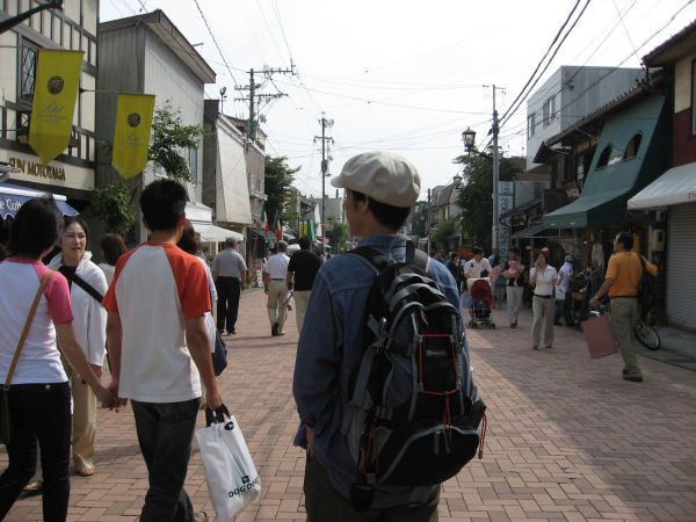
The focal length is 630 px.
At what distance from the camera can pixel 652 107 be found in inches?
573

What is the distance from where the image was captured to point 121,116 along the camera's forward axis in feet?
46.1

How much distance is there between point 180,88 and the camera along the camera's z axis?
20797 millimetres

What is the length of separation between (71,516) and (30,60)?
11.5 meters

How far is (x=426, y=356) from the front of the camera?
1.84 metres

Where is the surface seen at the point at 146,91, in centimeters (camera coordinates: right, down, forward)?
(-552, -466, 1741)

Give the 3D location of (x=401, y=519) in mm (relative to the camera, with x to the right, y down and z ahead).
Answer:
(171, 819, 2016)

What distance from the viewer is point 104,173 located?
16.4 m

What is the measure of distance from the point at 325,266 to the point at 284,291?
1012 centimetres

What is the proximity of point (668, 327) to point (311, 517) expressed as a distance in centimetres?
1384

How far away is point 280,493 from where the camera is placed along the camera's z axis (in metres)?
4.27

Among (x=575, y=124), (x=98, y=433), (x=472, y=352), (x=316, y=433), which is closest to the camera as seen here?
(x=316, y=433)

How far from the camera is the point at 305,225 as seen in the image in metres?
50.0

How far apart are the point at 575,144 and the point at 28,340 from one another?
2015 centimetres

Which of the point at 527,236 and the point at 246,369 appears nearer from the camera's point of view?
the point at 246,369

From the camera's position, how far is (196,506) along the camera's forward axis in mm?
4043

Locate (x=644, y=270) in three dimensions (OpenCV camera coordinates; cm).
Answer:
(392, 13, 841)

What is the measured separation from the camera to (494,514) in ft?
13.0

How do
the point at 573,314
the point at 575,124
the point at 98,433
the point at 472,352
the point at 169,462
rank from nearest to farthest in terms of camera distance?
the point at 169,462 < the point at 98,433 < the point at 472,352 < the point at 573,314 < the point at 575,124

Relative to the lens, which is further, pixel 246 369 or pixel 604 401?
pixel 246 369

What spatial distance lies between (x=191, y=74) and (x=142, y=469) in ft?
64.8

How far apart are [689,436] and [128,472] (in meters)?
4.78

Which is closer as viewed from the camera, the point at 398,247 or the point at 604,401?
the point at 398,247
